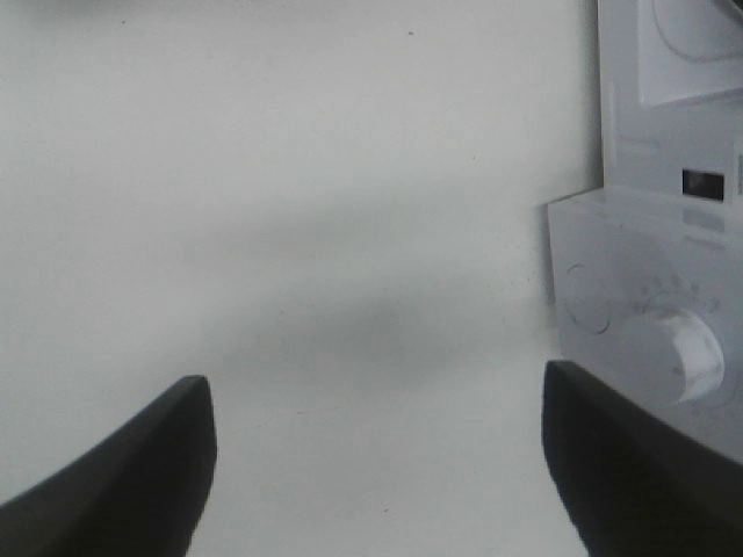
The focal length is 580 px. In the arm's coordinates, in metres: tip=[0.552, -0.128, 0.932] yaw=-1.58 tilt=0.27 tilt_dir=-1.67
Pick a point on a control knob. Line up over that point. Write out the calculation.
Control knob: pixel (685, 349)
Going straight down, the gripper lands at: (263, 183)
Gap right in the image: about 0.137 m
Gap up in the image: about -0.037 m
Image right, in the arm's axes = (cos(yaw), sin(yaw)) = (cos(-1.58), sin(-1.58)) = (-0.009, -1.000)
Image up, in the arm's axes = (-sin(yaw), cos(yaw)) = (1.000, -0.009)
Move = gap right * image right + gap up * image up = 0.137 * (-0.009, -1.000) + (-0.037) * (1.000, -0.009) = (-0.038, -0.137) m
New position = tip + move = (0.552, -0.128) + (-0.038, -0.137) = (0.514, -0.265) m
Length of the move = sqrt((-0.038)^2 + (-0.137)^2) = 0.142 m
Lined up already (within 0.02 m)? 0.142 >= 0.02, so no
